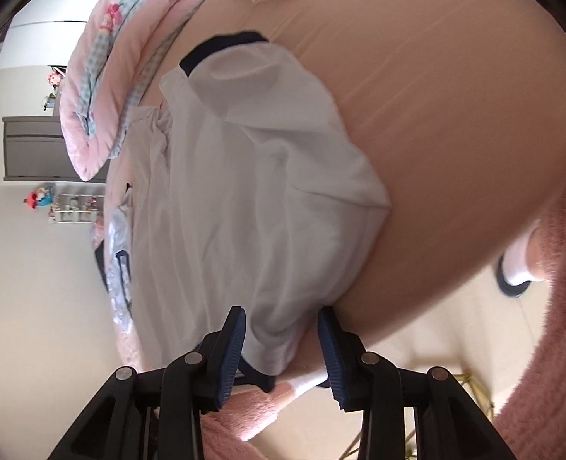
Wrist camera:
distant one of pixel (339, 329), pixel (380, 439)	Pixel (339, 329)
pixel (367, 101) depth from viewpoint	11 cm
measured depth of pixel (274, 79)	14 cm
lens-to-pixel (485, 227) distance	7 cm
more distant of pixel (313, 104) / pixel (214, 386)	Pixel (313, 104)
Euclidean distance pixel (214, 386) to pixel (313, 104)	14 cm
